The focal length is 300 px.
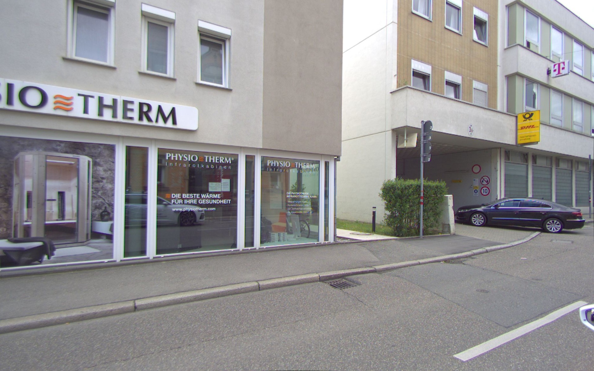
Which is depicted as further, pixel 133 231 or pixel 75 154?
pixel 133 231

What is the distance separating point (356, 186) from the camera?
15314 millimetres

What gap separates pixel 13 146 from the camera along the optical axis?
5.55 m

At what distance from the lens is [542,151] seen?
2064cm

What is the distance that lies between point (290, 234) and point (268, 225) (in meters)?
0.76

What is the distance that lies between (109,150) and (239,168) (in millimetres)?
2822

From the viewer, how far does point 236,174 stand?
7.67 m

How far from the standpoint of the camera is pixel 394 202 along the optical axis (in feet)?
32.8

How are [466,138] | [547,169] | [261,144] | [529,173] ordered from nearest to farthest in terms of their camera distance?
[261,144] < [466,138] < [529,173] < [547,169]

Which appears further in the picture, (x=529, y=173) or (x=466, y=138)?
(x=529, y=173)

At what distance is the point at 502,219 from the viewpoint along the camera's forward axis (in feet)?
44.9

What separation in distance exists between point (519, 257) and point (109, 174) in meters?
9.66

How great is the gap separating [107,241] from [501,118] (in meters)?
18.7

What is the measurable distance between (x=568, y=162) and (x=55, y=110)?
30.5 m

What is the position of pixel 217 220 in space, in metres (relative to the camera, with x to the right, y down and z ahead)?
(-4.04, 1.57, 14.95)

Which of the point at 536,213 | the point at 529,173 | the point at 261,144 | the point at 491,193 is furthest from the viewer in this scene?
the point at 529,173

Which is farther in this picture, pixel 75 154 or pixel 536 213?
pixel 536 213

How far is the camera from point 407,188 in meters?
9.87

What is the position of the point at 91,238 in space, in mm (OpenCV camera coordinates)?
(-4192, 974, 6133)

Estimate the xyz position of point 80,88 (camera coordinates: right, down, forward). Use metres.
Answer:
(-4.20, -1.83, 5.84)

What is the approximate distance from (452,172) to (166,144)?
1864cm

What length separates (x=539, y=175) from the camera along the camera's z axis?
68.1 feet

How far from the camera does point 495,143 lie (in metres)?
17.4
